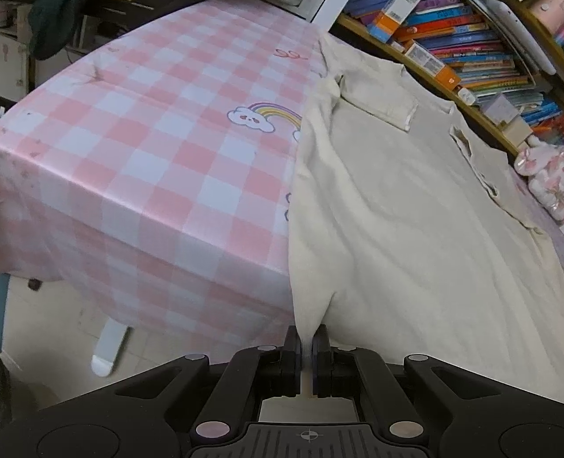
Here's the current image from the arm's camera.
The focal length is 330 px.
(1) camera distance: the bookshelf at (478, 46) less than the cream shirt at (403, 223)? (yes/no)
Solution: No.
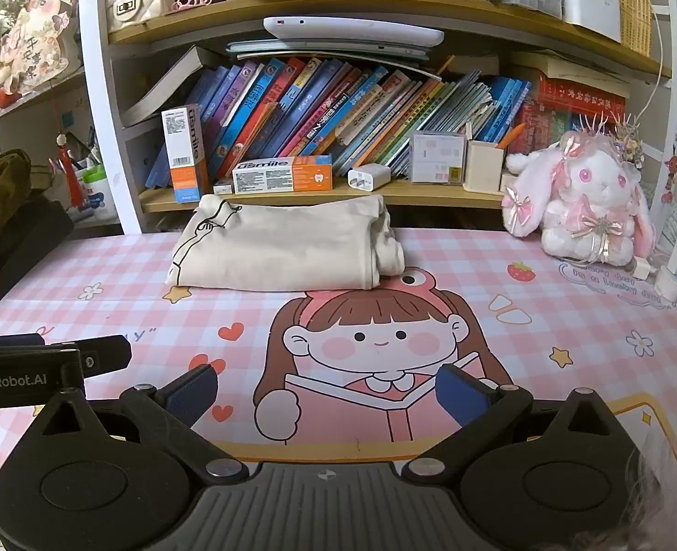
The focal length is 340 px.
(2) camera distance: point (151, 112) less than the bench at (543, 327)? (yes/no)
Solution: No.
